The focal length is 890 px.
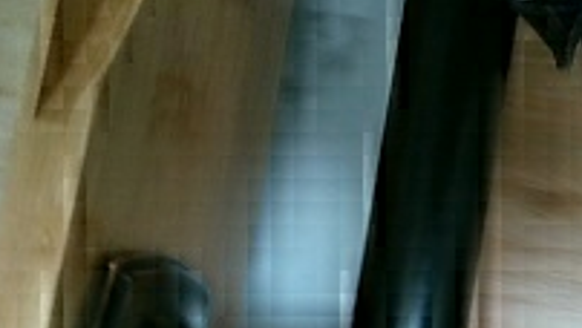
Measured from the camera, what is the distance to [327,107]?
26.0 centimetres

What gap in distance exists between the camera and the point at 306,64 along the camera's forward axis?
26.4 centimetres

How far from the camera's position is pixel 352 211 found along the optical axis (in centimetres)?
25.2

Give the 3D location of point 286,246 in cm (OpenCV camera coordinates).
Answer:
(-0.1, 2.3, 25.5)

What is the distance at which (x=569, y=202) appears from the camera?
0.233m

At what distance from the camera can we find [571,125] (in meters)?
0.237

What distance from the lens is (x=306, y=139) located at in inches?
10.22

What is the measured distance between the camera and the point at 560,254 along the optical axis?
0.232 meters

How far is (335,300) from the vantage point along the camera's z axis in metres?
0.247

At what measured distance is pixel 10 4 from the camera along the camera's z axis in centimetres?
24.1
